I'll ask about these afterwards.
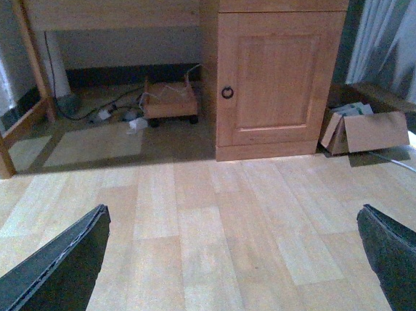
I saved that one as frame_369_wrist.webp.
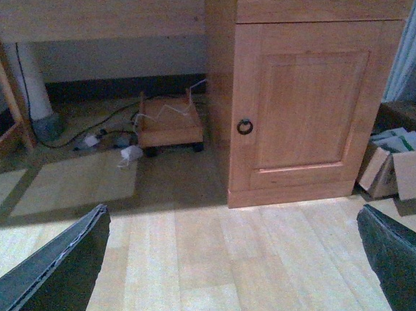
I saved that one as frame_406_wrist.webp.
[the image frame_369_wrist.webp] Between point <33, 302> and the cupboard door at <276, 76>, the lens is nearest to point <33, 302>.
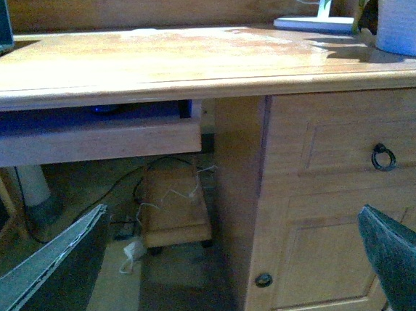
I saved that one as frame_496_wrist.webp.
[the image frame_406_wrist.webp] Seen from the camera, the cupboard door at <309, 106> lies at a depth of 75.9 centimetres.
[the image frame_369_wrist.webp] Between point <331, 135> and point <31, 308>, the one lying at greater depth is point <331, 135>.
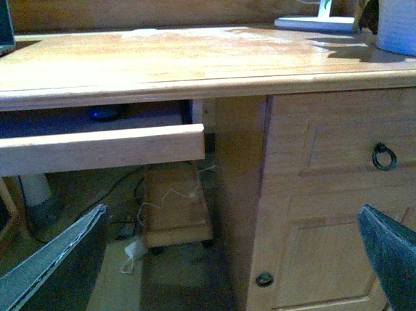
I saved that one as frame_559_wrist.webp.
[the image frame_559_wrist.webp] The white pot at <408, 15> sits 47.2 centimetres from the camera.
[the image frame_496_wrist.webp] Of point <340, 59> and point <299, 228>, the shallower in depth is point <340, 59>.
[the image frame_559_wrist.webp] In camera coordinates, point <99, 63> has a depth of 47.1 centimetres.
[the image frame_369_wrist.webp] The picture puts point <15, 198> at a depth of 95.4 centimetres.
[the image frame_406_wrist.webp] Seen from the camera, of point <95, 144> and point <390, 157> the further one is point <95, 144>.
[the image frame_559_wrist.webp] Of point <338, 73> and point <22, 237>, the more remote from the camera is point <22, 237>.
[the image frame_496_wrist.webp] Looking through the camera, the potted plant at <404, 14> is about 47.6 centimetres away.
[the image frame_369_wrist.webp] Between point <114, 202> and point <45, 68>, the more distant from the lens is point <45, 68>.
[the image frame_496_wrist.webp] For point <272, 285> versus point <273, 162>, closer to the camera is point <273, 162>.
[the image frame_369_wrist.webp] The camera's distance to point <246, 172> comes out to 105.1 centimetres.
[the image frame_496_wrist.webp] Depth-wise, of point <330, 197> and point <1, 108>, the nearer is point <1, 108>.
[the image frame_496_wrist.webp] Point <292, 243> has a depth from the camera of 60.2 centimetres.
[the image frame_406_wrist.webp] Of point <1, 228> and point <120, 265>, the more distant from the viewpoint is point <1, 228>.
